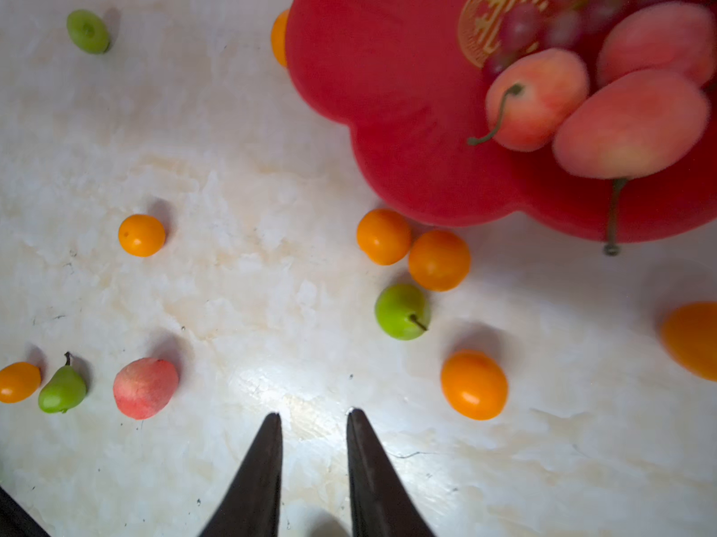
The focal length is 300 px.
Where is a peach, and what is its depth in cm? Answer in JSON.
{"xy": [637, 125], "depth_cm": 11.5}
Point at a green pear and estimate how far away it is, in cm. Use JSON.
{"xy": [61, 396], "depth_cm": 25.2}
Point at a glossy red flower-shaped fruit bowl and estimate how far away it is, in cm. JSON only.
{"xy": [383, 71], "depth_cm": 19.0}
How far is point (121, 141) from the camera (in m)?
0.273
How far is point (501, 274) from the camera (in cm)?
17.5
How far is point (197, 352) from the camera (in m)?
0.239
